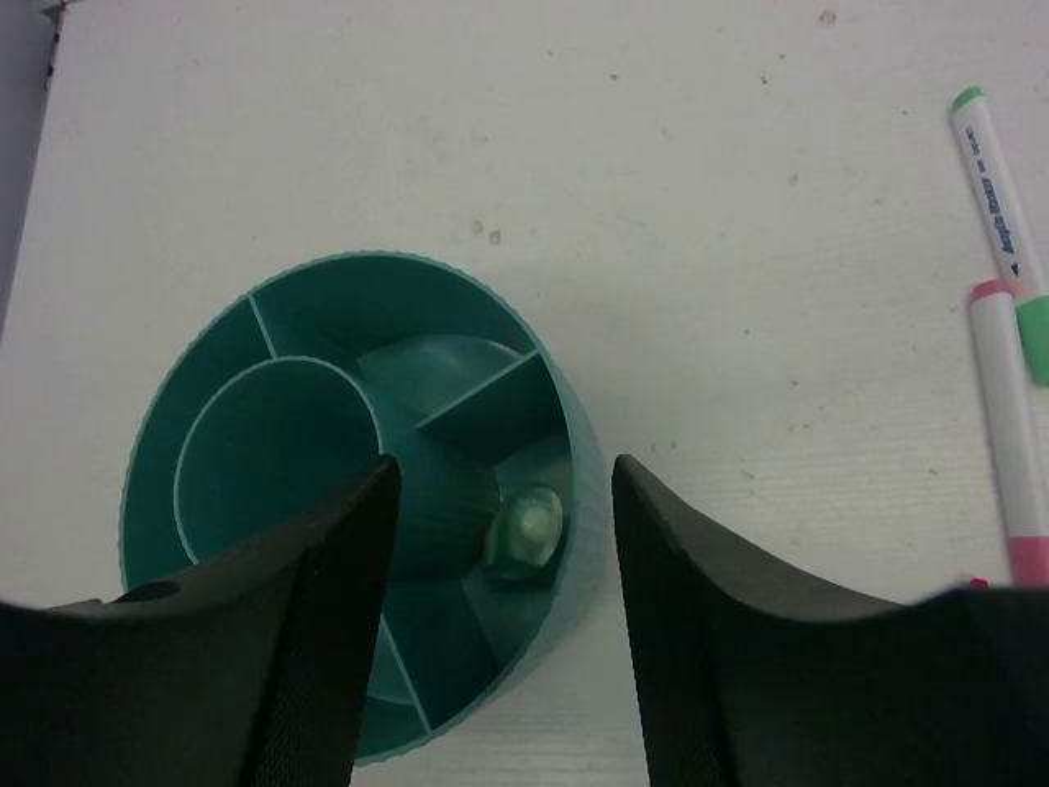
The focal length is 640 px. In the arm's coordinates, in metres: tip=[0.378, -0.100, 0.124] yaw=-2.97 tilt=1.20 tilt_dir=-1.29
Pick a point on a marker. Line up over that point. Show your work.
Marker: at (1021, 271)
Where the gripper would land: (555, 534)
Error right in the image ≈ 0.166 m
Error up in the image ≈ 0.094 m
Image right, in the arm's axes = (cos(yaw), sin(yaw)) = (cos(-2.97), sin(-2.97)) = (-0.985, -0.171)
Image up, in the arm's axes = (-sin(yaw), cos(yaw)) = (0.171, -0.985)
Move = error right × image right + error up × image up = 0.166 × (-0.985, -0.171) + 0.094 × (0.171, -0.985) = (-0.147, -0.121) m
New position = tip + move = (0.378, -0.100) + (-0.147, -0.121) = (0.231, -0.221) m
Distance to move = √((-0.147)² + (-0.121)²) = 0.190 m
Lined up to begin with (within 0.02 m)? 0.190 ≥ 0.02, so no
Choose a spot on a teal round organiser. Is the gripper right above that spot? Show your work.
Teal round organiser: at (358, 356)
Where the gripper would land: (555, 534)
Error right in the image ≈ -0.083 m
Error up in the image ≈ 0.074 m
Image right, in the arm's axes = (cos(yaw), sin(yaw)) = (cos(-2.97), sin(-2.97)) = (-0.985, -0.171)
Image up, in the arm's axes = (-sin(yaw), cos(yaw)) = (0.171, -0.985)
Move = error right × image right + error up × image up = -0.083 × (-0.985, -0.171) + 0.074 × (0.171, -0.985) = (0.094, -0.059) m
New position = tip + move = (0.378, -0.100) + (0.094, -0.059) = (0.472, -0.159) m
Distance to move = √(0.094² + (-0.059)²) = 0.111 m
Lined up (within 0.02 m)? 0.111 ≥ 0.02, so no
